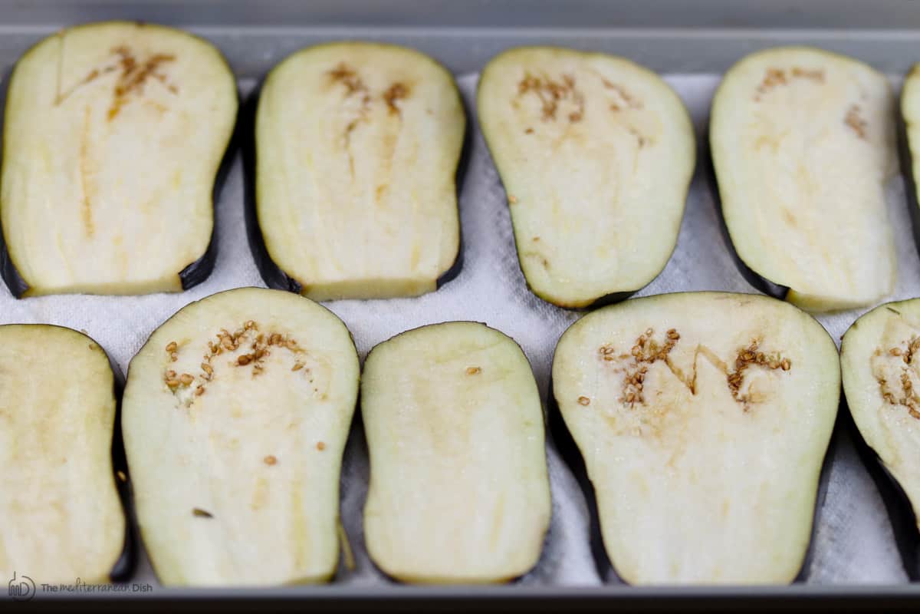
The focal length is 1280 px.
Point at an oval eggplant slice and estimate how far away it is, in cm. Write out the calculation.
Location: (241, 440)
Endpoints: (227, 584), (254, 288)
Size in pixels = √((254 − 227)² + (584 − 288)²) = 297 px
Actual size ≈ 10.5 cm
Depth = focal length × actual size ÷ size in pixels = 1280 × 10.5 ÷ 297 = 45.3 cm
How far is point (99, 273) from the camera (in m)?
0.49
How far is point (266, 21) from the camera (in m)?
0.57
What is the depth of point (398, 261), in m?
0.50
